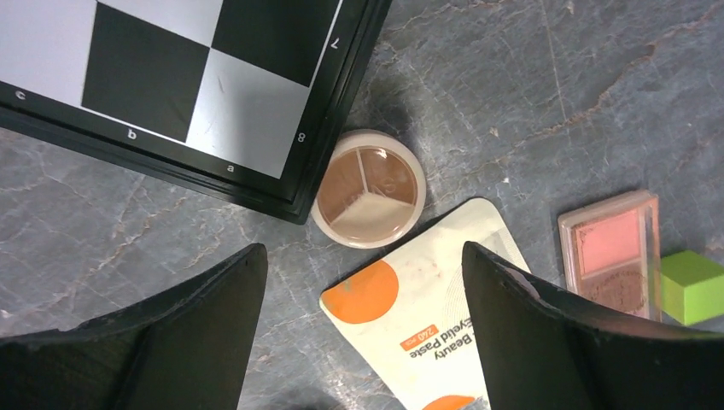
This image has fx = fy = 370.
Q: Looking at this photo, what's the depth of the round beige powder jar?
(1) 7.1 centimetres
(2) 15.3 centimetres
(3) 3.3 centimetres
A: 2
